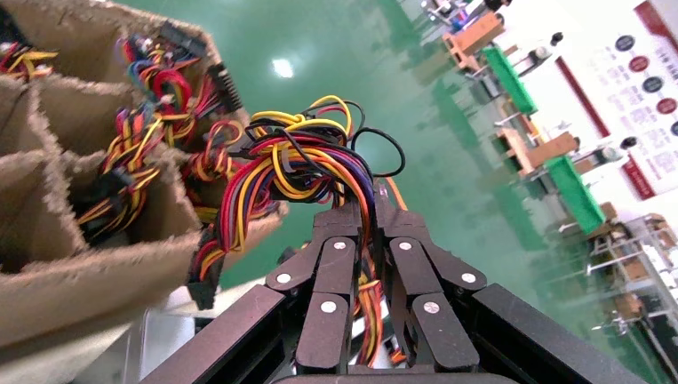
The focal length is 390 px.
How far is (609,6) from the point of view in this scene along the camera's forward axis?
545.1 cm

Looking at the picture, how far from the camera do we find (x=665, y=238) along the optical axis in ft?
16.345

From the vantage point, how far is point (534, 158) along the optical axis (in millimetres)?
5425

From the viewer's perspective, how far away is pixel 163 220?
37.8 cm

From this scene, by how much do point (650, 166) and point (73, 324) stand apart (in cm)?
681.7

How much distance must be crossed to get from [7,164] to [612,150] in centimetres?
630.0

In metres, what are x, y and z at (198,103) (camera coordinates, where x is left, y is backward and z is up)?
(0.159, -0.439, 0.100)

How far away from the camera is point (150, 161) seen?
35.4cm

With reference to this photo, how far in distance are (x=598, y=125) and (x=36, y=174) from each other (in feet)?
22.032

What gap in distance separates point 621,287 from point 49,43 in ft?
20.500

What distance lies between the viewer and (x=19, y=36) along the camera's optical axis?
325 millimetres

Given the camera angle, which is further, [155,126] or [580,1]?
[580,1]

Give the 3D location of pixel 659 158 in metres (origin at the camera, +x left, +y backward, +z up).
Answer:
(-4.452, -5.311, 0.463)

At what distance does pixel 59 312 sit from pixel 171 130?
0.195m

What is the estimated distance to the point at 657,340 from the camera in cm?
473.0

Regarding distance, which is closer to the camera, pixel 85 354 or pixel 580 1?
pixel 85 354

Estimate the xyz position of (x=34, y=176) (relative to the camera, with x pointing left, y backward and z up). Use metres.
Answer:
(0.242, -0.305, 0.012)

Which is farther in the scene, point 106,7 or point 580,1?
point 580,1

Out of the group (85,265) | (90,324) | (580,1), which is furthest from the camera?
(580,1)

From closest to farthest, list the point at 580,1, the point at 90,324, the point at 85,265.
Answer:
the point at 85,265, the point at 90,324, the point at 580,1

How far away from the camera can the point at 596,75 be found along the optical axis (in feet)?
18.422

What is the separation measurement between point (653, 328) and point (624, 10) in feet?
14.103

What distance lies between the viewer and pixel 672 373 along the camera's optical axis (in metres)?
4.680
